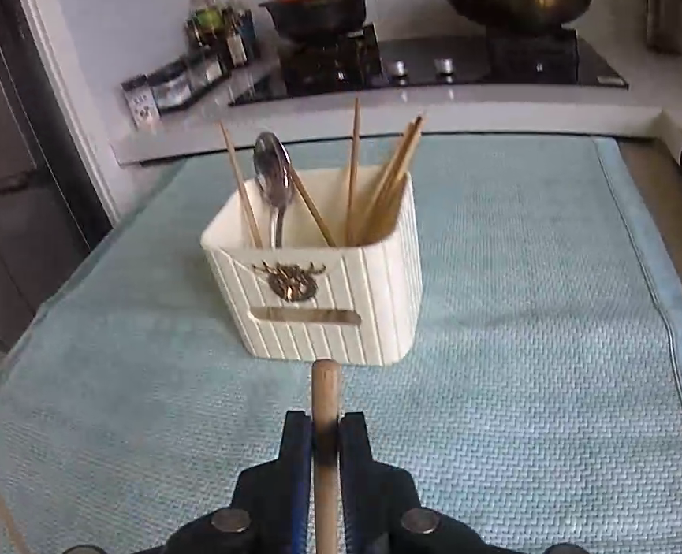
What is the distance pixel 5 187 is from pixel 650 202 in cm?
134.2

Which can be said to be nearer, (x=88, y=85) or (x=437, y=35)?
(x=88, y=85)

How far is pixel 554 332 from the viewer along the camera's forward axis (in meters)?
0.397

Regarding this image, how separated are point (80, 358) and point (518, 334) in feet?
1.522

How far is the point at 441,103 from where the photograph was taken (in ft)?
2.362

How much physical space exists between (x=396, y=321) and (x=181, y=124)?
0.715m

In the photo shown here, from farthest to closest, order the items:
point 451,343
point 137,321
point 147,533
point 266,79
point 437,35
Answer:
point 437,35, point 266,79, point 137,321, point 451,343, point 147,533

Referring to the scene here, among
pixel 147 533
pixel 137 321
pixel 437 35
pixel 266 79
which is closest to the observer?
pixel 147 533

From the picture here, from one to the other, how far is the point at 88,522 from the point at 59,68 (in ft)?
2.655

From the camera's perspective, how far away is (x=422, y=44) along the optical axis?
105.5cm

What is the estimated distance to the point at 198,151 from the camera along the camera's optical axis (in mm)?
885

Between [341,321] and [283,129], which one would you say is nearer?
[341,321]

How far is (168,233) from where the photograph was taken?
67.4 centimetres

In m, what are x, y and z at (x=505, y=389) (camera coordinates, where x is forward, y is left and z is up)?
(0.368, -0.133, -0.090)

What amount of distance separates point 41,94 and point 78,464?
2.532 ft

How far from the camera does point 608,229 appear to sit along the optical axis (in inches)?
19.89

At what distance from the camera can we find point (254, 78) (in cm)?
108.0

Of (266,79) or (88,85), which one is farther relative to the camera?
(266,79)

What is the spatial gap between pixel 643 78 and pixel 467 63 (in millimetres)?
355

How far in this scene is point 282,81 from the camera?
38.63 inches

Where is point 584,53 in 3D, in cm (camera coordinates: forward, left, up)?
(85.7, -51.7, 47.4)

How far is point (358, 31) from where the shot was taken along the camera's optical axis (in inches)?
37.97

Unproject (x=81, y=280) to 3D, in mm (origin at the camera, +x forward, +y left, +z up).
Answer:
(624, 369, -3)
